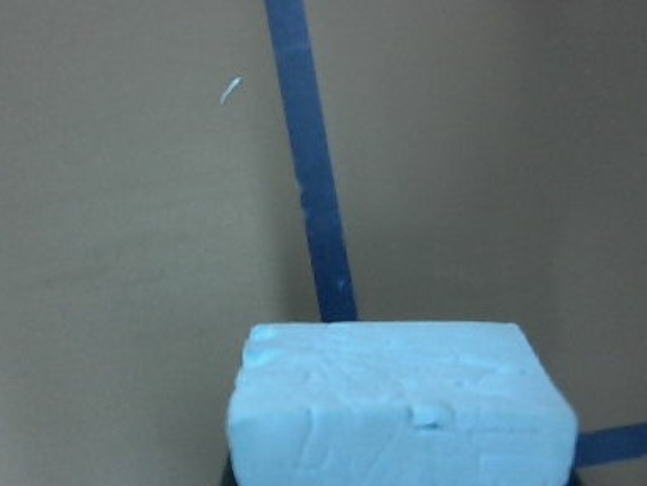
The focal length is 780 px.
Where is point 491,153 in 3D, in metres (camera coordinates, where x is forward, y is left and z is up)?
(0.206, -0.045, 0.024)

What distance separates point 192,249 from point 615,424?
12.6 cm

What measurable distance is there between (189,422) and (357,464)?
0.095 metres

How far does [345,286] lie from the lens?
214mm

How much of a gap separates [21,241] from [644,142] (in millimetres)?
170

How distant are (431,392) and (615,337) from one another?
0.092 meters

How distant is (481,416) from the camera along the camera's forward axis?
13.7 centimetres

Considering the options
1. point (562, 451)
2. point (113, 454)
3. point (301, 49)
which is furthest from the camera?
point (113, 454)

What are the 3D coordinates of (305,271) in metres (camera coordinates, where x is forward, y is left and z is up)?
(0.213, 0.005, -0.008)

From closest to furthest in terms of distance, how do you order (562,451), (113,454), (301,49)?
1. (562,451)
2. (301,49)
3. (113,454)

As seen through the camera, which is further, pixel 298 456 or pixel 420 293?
pixel 420 293

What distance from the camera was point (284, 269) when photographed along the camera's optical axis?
21.3 centimetres

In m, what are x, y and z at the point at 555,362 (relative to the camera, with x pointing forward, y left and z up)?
(0.215, -0.064, -0.033)

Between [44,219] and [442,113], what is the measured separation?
111mm

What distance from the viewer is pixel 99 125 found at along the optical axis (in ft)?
0.684

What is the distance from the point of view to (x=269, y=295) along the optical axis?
0.215 meters

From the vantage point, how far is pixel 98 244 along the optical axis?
21.4 cm

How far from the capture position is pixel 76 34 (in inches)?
8.05

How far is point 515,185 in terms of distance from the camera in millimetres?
207

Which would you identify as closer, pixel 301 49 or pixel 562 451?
pixel 562 451

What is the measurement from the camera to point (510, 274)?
0.694 ft

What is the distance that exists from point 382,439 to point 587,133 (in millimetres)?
110

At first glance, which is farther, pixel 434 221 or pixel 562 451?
pixel 434 221
